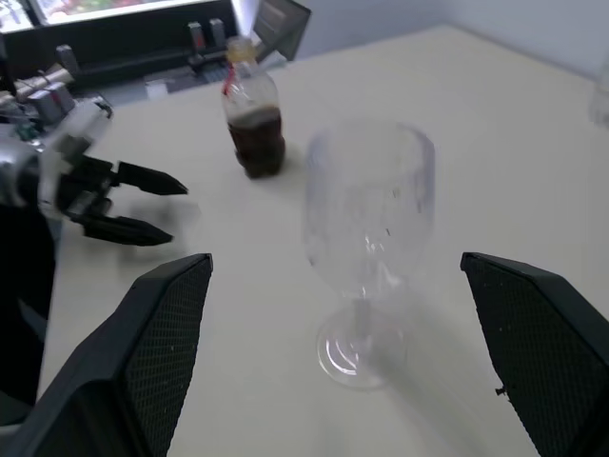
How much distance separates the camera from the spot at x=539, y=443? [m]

0.072 meters.

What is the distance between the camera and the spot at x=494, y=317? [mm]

88 millimeters.

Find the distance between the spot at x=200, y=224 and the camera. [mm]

400 millimeters.

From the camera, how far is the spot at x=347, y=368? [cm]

26.7 centimeters.

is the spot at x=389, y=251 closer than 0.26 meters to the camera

Yes.

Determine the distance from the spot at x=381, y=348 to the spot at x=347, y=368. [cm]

2.9 centimeters.

